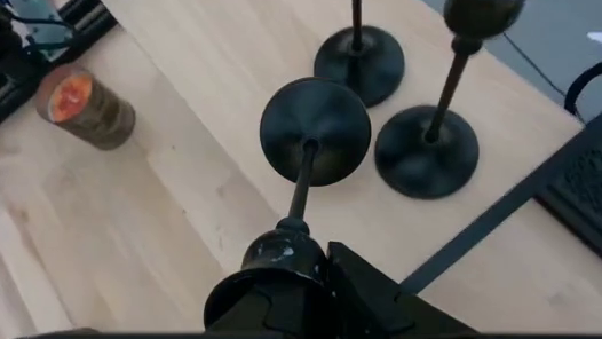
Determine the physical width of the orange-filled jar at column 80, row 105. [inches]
About 2.7 inches, judging by the image.
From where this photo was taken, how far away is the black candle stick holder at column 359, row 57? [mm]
262 millimeters, roughly.
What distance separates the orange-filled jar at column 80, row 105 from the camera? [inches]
Somewhere near 16.5 inches.
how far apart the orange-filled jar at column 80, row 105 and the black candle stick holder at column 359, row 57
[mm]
Roughly 324 millimeters.
